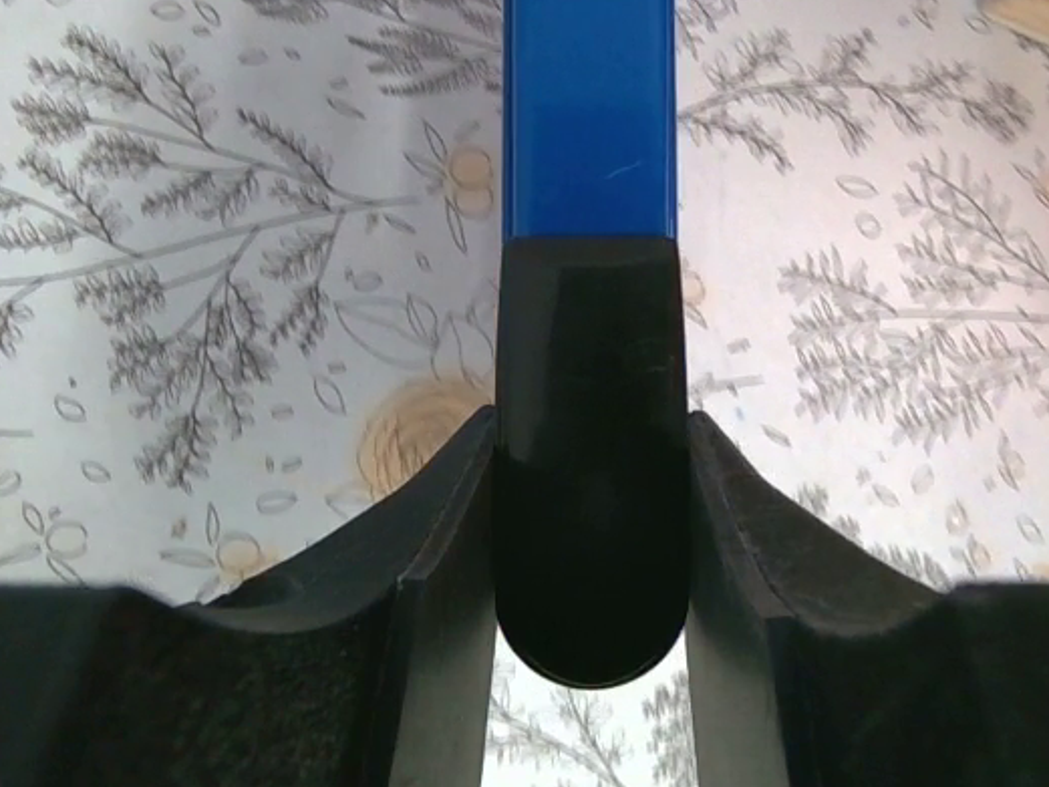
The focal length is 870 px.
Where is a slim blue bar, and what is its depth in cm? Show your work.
Location: (590, 55)
Opposite edges: (506, 32), (673, 32)
Span in pixels = 673 - 506 = 167 px
Real span ~ 2.5 cm
Depth = focal length * real span / span in pixels = 870 * 2.5 / 167 = 13.0 cm
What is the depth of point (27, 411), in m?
0.191
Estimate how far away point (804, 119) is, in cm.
23.7
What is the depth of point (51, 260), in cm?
19.3
